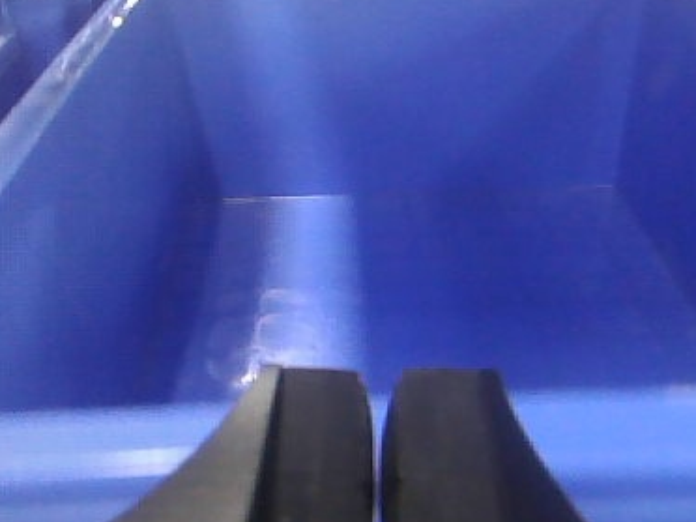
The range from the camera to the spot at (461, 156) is 25.6 inches.
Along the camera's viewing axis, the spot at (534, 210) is 24.9 inches out.
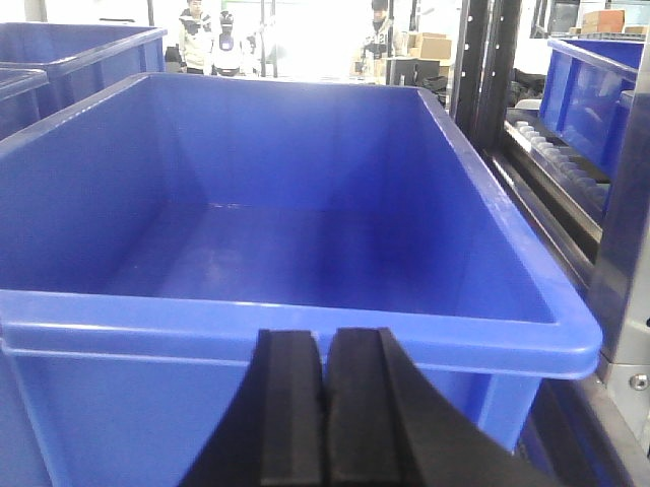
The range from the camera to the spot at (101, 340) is 7.9 inches.
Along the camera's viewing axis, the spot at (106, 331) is 7.8 inches out.
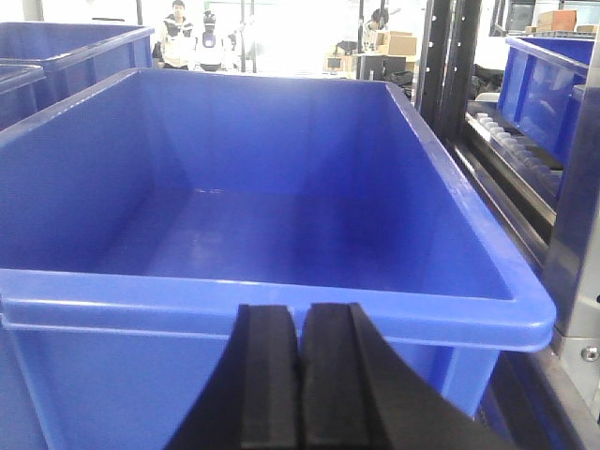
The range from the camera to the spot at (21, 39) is 40.1 inches.
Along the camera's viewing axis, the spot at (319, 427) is 2.8 inches out.
